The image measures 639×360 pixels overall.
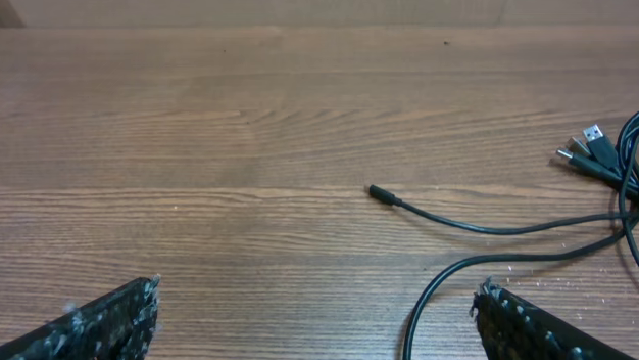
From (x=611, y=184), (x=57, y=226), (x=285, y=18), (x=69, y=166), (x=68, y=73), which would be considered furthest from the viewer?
(x=285, y=18)

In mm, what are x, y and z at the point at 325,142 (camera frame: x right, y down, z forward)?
(6, -39, 348)

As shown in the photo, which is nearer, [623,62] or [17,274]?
[17,274]

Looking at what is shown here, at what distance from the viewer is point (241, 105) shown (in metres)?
0.399

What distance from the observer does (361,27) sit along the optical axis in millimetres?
560

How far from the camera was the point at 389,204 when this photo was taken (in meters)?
0.286

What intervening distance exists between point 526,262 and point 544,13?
0.510 meters

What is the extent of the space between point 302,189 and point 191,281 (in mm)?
119

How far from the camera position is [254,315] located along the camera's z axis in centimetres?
22.4

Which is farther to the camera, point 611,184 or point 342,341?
point 611,184

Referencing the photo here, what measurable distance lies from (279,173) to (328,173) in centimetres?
4.7

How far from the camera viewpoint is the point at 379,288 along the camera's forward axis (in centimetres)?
23.6

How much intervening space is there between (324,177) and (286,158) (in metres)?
0.047

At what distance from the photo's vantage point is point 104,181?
1.029ft

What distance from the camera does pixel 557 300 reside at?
0.746ft

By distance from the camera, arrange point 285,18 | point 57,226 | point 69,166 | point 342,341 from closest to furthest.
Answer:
point 342,341 → point 57,226 → point 69,166 → point 285,18

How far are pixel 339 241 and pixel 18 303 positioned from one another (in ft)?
0.763

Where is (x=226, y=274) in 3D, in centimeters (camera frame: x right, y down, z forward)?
(-6.9, 7.0, 24.5)

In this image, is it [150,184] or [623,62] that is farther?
[623,62]

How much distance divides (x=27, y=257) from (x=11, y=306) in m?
0.041

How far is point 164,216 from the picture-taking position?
28.3 cm

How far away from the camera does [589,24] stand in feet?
1.828

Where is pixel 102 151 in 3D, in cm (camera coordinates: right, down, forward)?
(-22.5, -2.9, 34.3)
